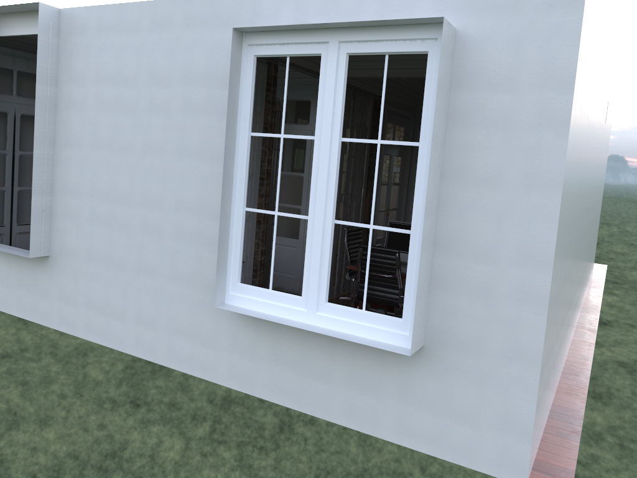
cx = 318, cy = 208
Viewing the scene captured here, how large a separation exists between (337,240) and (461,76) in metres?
7.54

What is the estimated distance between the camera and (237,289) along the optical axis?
13.4 feet

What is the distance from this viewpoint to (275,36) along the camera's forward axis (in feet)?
12.5

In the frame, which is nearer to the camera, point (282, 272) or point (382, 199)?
point (282, 272)

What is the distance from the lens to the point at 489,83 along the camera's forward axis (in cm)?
327

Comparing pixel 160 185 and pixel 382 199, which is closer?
pixel 160 185

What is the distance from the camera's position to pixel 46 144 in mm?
5128

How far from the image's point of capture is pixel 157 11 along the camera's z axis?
4512 mm

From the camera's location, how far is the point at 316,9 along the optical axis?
3.81 m

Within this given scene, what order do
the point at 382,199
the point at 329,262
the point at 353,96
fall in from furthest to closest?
the point at 382,199, the point at 353,96, the point at 329,262

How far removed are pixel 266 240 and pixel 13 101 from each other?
3.48 metres

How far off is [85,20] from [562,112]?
13.4 ft

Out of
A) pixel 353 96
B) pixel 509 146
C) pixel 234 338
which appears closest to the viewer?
pixel 509 146

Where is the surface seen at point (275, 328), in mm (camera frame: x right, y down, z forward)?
(-315, 887, 4069)

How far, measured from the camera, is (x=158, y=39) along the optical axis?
4.52 metres

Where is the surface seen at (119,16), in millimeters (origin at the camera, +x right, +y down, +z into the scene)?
(-1705, -1644, 4725)

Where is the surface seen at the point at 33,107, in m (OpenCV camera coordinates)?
(-3.47, -1.23, 6.70)

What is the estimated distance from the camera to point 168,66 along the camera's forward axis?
14.7ft

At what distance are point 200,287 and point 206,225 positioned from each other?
50 centimetres

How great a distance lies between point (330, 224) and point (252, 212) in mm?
2032

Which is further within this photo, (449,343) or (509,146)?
(449,343)

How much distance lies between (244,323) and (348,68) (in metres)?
3.28

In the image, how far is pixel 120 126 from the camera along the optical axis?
4768mm
